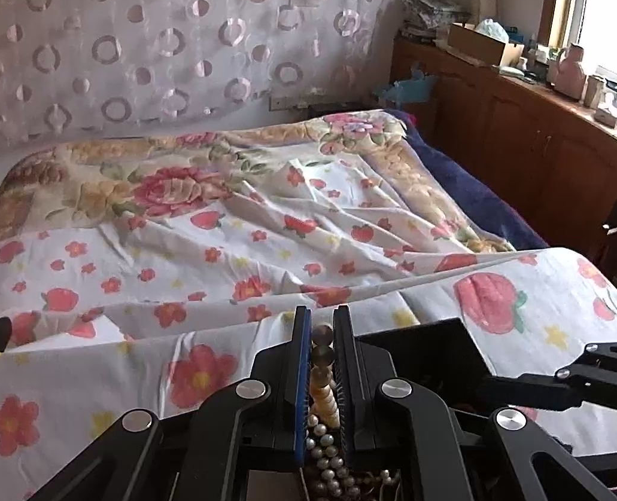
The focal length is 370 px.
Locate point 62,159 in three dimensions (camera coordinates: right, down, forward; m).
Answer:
(-0.764, -0.266, 0.928)

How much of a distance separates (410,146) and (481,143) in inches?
24.89

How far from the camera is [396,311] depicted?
314 mm

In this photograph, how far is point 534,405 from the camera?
15.7 cm

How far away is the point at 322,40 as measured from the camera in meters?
1.728

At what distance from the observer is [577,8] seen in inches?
46.63

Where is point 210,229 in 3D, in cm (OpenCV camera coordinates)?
(-21.7, -4.4, 79.9)

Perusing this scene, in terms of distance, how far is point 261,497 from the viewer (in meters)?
0.192

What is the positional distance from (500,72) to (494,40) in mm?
156

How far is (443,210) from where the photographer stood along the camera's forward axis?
2.970 ft

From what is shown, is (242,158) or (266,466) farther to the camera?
(242,158)

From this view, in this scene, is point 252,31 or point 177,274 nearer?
point 177,274

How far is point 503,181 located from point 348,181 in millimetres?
901

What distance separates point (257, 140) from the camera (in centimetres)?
114.5

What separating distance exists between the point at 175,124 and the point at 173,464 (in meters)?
1.972

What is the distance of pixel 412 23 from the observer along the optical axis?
68.61 inches

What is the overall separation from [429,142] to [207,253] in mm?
1468

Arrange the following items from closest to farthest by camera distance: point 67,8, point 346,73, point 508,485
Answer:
point 508,485
point 67,8
point 346,73

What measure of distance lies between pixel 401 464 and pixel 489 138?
1.709 m

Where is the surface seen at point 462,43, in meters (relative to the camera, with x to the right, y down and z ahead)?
(0.741, -0.992, 1.464)

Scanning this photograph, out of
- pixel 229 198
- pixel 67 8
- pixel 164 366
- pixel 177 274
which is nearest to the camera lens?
pixel 164 366

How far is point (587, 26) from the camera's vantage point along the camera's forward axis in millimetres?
1193
